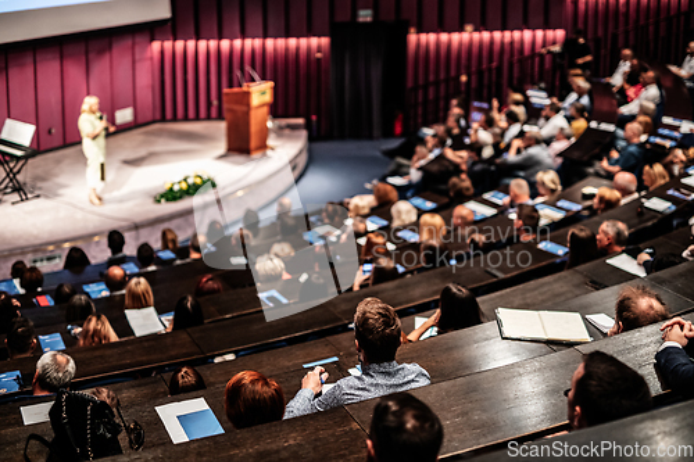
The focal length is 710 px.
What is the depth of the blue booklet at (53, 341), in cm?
424.2
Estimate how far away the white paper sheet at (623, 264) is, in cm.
431.2
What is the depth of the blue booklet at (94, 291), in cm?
548.8
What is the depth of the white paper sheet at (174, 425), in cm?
273.5
